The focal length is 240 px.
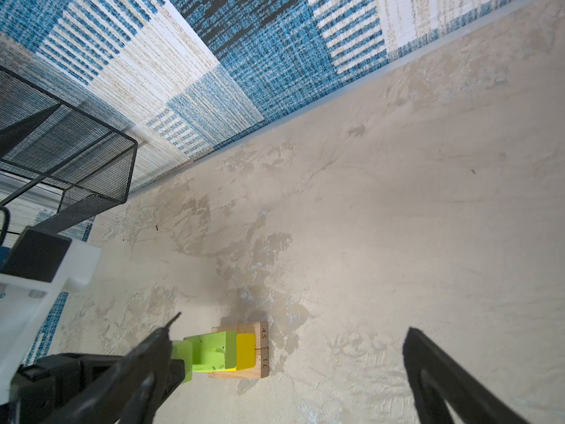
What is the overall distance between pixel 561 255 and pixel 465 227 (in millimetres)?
58

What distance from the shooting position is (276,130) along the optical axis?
385mm

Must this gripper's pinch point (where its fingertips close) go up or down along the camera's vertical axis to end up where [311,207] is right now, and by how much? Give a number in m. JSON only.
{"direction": "up", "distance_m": 0.055}

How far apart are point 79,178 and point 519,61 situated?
786mm

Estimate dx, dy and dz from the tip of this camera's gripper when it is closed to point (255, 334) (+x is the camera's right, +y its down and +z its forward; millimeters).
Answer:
(-30, 75, 167)

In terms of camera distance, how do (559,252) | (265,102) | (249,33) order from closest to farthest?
(559,252) < (249,33) < (265,102)

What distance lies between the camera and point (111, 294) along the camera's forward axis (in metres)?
0.486

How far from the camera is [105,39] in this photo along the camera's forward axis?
323mm

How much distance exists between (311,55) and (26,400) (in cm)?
39.8

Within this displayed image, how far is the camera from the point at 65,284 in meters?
0.164

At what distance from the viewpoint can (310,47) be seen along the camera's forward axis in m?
0.324

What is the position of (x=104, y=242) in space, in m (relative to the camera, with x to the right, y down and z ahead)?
(-0.430, 0.069, 0.588)

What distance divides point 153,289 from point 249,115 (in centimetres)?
32.7

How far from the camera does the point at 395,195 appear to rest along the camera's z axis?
24.6cm

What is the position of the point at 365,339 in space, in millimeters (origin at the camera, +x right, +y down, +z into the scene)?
(76, 108, 217)

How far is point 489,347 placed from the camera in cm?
17.2

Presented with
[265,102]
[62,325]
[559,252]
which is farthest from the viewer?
[62,325]

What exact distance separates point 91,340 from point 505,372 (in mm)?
612

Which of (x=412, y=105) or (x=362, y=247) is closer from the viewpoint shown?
(x=362, y=247)

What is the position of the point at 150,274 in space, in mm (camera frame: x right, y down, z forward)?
(-236, 104, 435)

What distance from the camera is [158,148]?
501 millimetres

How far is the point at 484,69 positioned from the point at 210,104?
37.2 centimetres

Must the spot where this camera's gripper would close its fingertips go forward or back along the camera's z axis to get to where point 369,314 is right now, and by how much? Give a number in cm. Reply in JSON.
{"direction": "forward", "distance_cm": 12.7}

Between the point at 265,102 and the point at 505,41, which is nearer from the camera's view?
the point at 505,41

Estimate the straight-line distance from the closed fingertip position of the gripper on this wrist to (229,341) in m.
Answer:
0.156

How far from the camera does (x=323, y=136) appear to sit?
327mm

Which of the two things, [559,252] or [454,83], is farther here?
[454,83]
